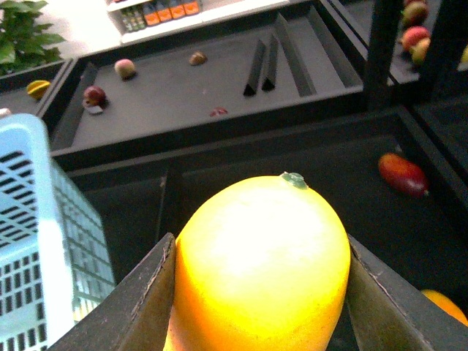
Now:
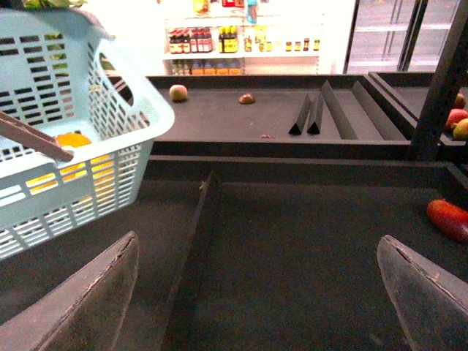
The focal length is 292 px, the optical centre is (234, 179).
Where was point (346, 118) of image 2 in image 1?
[300, 62]
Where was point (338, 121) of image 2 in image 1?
[293, 66]
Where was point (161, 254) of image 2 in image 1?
hidden
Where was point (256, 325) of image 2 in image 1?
hidden
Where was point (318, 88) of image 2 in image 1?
[272, 24]
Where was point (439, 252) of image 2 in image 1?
[389, 211]
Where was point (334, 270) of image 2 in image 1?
hidden
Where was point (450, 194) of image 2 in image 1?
[402, 140]
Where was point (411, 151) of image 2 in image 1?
[364, 97]
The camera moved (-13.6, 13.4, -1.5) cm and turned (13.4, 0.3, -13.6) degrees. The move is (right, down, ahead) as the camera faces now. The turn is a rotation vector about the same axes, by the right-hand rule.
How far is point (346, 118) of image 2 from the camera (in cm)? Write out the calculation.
Match in image 1: (300, 62)
Lens distortion: small
Without the rotation = (300, 62) rotated by (-13.4, -0.3, 13.6) degrees = (311, 152)
Disparity in x = 311 - 346 = -35 px
Pixels from centre = 311 - 234 = 77 px
Depth = (focal length × move right - pixels from centre × move ahead) / disparity = (292 × (-13.6) - 77 × (-1.5)) / (-35) = (-3971.2 - (-115.5)) / (-35) = -3855.7 / (-35) = 110.2 cm
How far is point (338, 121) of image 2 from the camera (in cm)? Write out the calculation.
Match in image 1: (293, 66)
Lens distortion: small
Without the rotation = (293, 66) rotated by (-13.4, -0.3, 13.6) degrees = (304, 154)
Disparity in x = 304 - 338 = -34 px
Pixels from centre = 304 - 234 = 70 px
Depth = (focal length × move right - pixels from centre × move ahead) / disparity = (292 × (-13.6) - 70 × (-1.5)) / (-34) = (-3971.2 - (-105)) / (-34) = -3866.2 / (-34) = 113.7 cm
